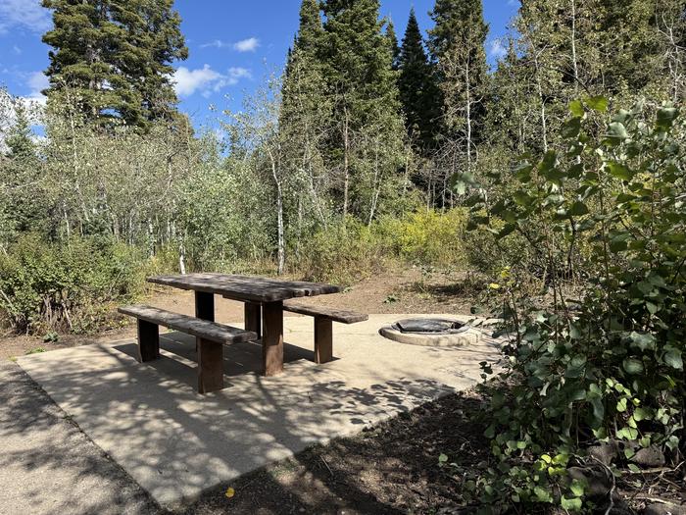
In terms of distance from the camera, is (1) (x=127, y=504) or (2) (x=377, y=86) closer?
(1) (x=127, y=504)

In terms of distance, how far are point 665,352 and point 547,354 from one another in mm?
400

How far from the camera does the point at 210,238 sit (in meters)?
10.9

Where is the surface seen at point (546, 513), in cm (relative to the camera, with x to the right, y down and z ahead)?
(76, 96, 175)

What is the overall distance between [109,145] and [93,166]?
152 cm

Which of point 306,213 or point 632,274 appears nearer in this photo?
point 632,274

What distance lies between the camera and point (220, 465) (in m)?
2.35

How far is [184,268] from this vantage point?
36.5ft

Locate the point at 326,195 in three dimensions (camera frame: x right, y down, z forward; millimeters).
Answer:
(-563, -2149, 16234)

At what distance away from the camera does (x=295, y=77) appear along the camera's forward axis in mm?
13719

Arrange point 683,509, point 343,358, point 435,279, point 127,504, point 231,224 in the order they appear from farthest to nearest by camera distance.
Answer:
point 231,224
point 435,279
point 343,358
point 127,504
point 683,509

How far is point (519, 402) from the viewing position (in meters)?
1.95

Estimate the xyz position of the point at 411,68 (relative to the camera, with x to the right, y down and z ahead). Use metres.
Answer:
(4.01, -11.13, 27.45)

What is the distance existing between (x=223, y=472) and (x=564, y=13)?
38.2 ft

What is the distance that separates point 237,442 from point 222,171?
10136mm

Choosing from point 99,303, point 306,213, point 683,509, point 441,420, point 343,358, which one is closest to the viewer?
point 683,509

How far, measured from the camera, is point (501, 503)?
173 centimetres

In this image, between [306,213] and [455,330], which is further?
[306,213]

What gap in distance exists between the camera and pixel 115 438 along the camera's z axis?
269cm

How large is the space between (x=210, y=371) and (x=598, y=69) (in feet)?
34.2

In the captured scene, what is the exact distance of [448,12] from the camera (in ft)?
79.5

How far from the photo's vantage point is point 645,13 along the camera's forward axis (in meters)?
13.8

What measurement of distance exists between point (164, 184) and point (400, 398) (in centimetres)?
1094
